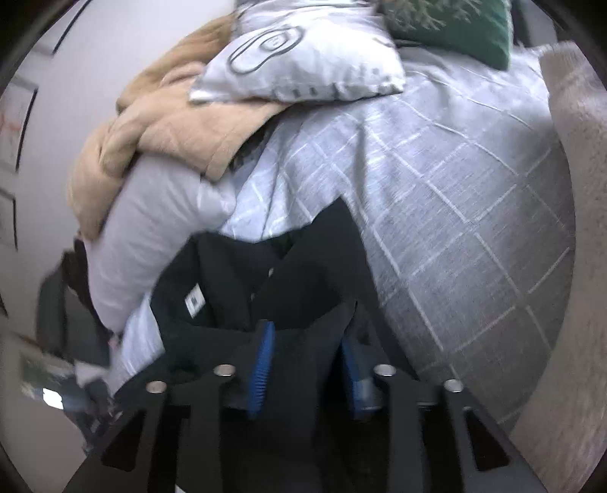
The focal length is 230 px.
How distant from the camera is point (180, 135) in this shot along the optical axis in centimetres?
30.6

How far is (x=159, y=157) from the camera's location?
0.349 meters

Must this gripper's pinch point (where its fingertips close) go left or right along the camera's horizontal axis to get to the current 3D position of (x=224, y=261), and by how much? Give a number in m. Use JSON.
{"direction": "left", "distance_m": 0.118}

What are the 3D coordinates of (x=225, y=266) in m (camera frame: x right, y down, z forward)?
(-0.114, 0.002, 0.325)

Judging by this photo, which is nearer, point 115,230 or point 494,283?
point 494,283

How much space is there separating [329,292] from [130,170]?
505mm

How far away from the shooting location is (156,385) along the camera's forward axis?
62mm

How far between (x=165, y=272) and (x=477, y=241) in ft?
1.638

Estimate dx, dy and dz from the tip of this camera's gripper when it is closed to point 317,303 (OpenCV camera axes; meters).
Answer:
(0.011, -0.002, 0.078)

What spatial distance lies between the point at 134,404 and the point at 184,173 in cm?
40.0

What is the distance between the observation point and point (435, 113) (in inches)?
8.32

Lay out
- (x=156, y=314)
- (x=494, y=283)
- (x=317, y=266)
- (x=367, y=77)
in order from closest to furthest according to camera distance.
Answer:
(x=494, y=283) < (x=317, y=266) < (x=367, y=77) < (x=156, y=314)

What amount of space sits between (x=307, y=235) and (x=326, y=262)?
3.7cm

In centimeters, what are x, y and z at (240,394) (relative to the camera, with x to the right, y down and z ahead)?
(-2.2, 4.4, 6.9)

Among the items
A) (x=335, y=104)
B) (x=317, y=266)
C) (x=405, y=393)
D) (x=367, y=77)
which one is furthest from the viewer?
(x=335, y=104)

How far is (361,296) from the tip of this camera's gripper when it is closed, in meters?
0.072

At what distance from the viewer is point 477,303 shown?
138 millimetres

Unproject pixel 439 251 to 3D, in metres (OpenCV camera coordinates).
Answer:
(0.110, -0.011, 0.170)

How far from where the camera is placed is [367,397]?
0.069 meters

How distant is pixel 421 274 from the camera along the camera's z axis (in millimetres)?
177

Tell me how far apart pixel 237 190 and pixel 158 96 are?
274 mm

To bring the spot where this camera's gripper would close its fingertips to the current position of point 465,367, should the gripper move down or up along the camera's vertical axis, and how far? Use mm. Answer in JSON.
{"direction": "down", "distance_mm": 40}

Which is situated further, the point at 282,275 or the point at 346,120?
the point at 346,120

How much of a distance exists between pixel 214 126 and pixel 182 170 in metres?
0.100

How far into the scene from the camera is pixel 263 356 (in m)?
0.091

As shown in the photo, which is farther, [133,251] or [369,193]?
[133,251]

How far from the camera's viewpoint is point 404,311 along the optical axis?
18.3 centimetres
